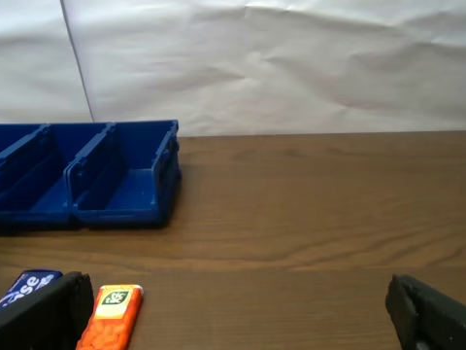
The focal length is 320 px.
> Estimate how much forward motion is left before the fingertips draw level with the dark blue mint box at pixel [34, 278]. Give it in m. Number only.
0.129
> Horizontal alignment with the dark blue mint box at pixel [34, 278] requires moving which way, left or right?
left
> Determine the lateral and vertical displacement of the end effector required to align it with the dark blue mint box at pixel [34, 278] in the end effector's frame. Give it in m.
left: 0.189, then down: 0.139
